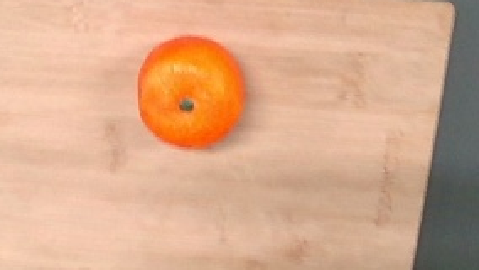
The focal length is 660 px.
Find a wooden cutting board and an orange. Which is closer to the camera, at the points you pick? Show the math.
Wooden cutting board: at (284, 223), depth: about 45.6 cm
Orange: at (191, 86), depth: about 37.8 cm
Comparison: 37.8 < 45.6
Answer: orange
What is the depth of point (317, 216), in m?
0.453
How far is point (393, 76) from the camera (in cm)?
42.3
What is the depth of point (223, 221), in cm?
45.8
